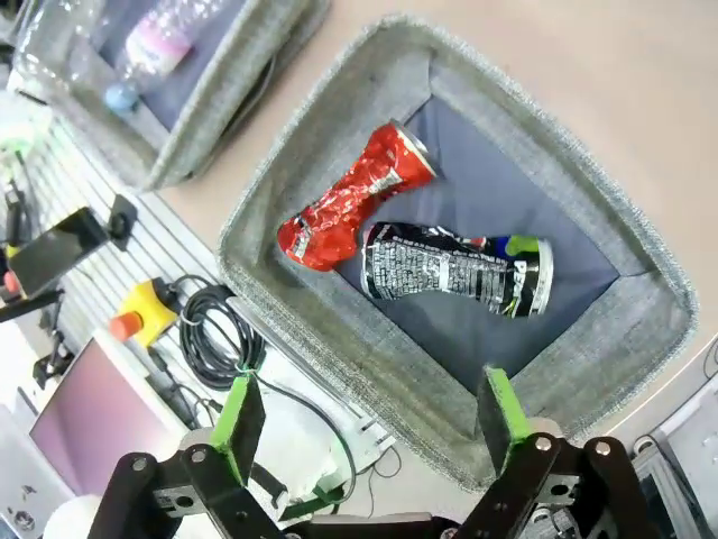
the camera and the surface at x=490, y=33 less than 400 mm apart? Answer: yes
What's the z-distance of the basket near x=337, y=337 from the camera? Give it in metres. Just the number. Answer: 0.318
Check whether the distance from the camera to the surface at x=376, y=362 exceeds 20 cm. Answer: yes
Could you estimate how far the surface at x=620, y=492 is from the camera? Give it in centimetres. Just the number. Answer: 7.1
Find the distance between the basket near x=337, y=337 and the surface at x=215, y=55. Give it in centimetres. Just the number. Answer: 22.7
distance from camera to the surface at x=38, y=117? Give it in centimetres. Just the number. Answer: 57.9
